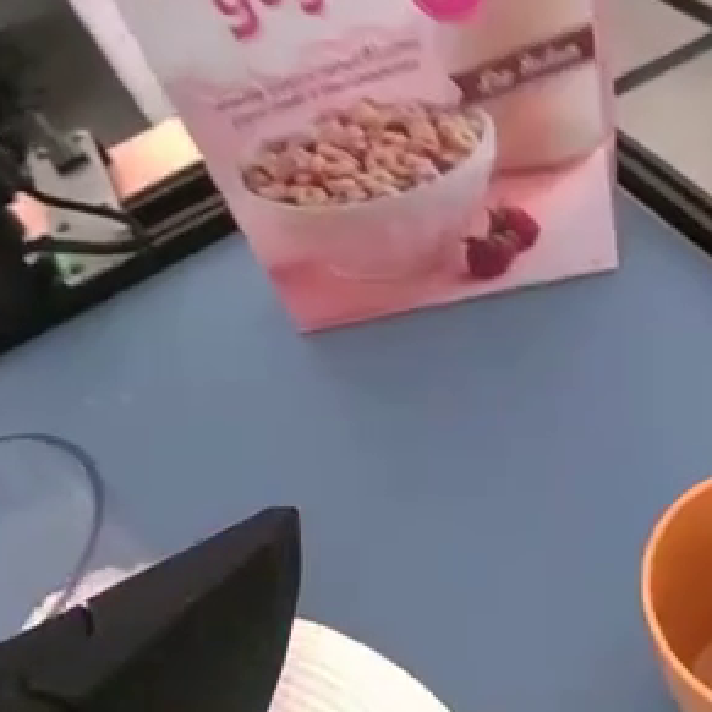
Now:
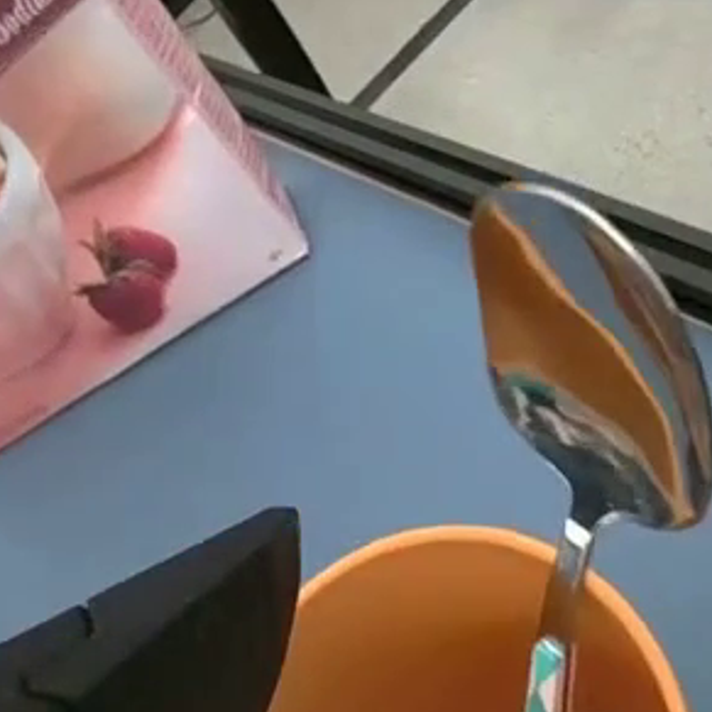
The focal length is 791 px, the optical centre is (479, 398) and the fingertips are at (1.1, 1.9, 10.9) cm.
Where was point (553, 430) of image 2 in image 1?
out of view
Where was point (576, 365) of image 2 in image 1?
out of view
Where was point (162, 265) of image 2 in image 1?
[524, 240]
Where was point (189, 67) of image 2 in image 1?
[612, 124]
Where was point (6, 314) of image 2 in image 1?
[413, 237]
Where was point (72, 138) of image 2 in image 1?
[524, 141]
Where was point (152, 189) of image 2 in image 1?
[550, 190]
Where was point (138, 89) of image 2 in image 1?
[580, 125]
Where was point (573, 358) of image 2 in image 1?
out of view
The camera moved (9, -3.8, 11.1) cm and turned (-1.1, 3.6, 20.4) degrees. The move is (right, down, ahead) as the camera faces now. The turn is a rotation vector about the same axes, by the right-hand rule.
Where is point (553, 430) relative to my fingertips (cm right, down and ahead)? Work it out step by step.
Same point in image 1: out of view, so can't triangulate
Depth by eye ~ 10.1 cm
Right of the camera = (x - centre x) * depth / focal length = (553 - 479) * 10.1 / 791 = 0.9 cm
Down from the camera = (y - centre y) * depth / focal length = (430 - 398) * 10.1 / 791 = 0.4 cm
From the fingertips = (right, down, depth) - fingertips = (0.9, 0.4, 10.1) - (1.1, 1.9, 10.9) = (-0.2, -1.5, -0.8) cm
If I closed now, would that point be between the fingertips? maybe
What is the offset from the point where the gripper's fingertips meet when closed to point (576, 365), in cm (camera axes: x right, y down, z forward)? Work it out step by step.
Same point in image 1: out of view, so can't triangulate
Depth by eye ~ 9.2 cm
Right of the camera = (x - centre x) * depth / focal length = (576 - 479) * 9.2 / 791 = 1.1 cm
Down from the camera = (y - centre y) * depth / focal length = (365 - 398) * 9.2 / 791 = -0.4 cm
From the fingertips = (right, down, depth) - fingertips = (1.1, -0.4, 9.2) - (1.1, 1.9, 10.9) = (0.0, -2.3, -1.7) cm
If I closed now, would that point be between the fingertips? no
